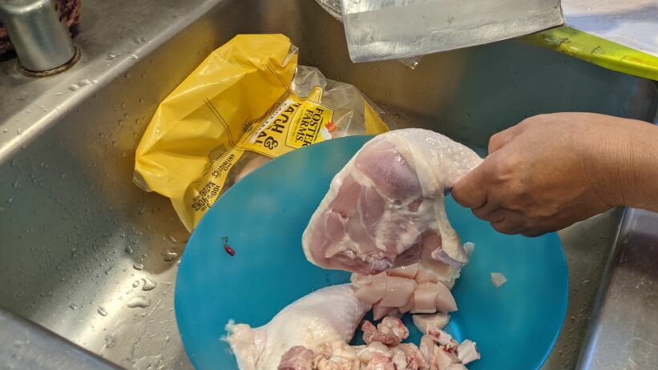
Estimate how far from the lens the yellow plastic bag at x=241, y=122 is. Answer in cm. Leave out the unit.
79.0
